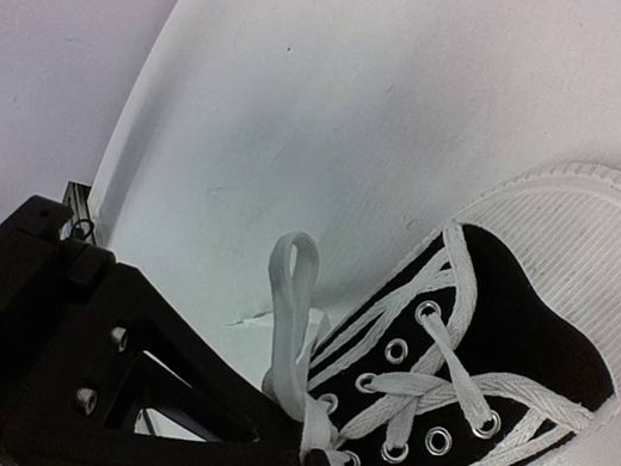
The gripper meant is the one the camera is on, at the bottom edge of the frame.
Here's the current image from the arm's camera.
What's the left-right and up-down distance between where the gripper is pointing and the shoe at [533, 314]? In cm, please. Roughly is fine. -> 6 cm to the right / 3 cm up
